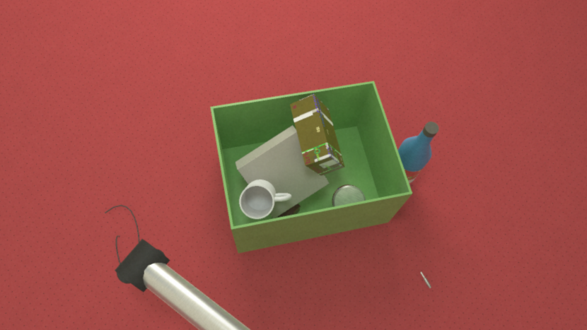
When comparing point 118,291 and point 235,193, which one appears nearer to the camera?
point 118,291

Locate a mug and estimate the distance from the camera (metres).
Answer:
(260, 198), 1.037 metres

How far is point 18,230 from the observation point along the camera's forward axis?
112.3cm

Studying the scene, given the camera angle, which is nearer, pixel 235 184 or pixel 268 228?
pixel 268 228

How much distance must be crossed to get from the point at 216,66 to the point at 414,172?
26.43 inches

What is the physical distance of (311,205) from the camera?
46.52 inches

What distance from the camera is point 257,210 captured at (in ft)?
3.397

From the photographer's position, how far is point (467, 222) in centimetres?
118.6

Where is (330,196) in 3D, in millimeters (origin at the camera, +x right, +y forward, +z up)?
(100, 1195, -85)

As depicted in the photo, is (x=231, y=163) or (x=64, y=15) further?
(x=64, y=15)

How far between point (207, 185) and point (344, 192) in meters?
0.366

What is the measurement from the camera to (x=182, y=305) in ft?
2.422

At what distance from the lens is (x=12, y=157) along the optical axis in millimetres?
1201

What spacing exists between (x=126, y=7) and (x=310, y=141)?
84.6 cm

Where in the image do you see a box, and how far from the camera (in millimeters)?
[317, 136], 987 millimeters

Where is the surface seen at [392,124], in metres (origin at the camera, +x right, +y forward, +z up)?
(0.288, 1.298, 0.118)

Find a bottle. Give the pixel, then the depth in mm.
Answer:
(417, 151), 1014 mm

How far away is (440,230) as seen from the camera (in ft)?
3.853

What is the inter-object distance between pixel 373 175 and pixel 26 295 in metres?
0.909

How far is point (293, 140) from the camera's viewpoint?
1.022m
